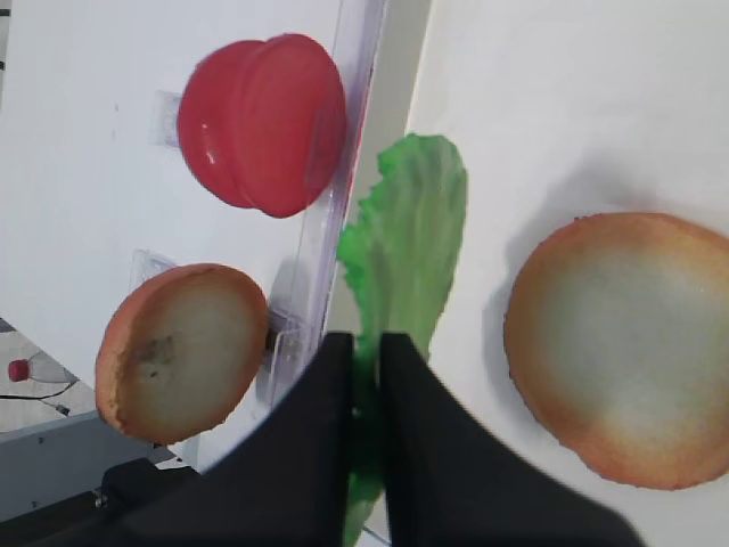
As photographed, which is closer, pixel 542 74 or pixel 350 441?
pixel 350 441

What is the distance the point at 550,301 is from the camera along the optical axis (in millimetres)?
215

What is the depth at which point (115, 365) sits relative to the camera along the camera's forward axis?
0.250m

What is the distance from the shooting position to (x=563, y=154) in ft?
0.768

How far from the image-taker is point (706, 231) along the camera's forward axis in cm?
19.6

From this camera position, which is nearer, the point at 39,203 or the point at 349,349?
the point at 349,349

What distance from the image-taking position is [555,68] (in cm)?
23.6

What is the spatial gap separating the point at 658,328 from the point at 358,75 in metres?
0.184

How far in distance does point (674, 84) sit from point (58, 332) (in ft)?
1.595

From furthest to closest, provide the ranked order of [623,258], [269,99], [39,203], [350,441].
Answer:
[39,203] > [269,99] > [623,258] > [350,441]

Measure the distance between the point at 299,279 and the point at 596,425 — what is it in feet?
0.571

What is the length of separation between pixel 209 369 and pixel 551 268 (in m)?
0.178

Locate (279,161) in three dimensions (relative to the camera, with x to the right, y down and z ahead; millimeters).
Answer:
(-39, -42, 249)

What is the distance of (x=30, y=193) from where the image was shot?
0.505 m

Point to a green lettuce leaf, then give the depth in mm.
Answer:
(410,239), 133 mm

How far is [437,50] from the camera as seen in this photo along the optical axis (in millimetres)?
268

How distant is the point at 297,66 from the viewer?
0.251 metres

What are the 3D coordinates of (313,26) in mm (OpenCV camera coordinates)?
(-30, -127, 310)
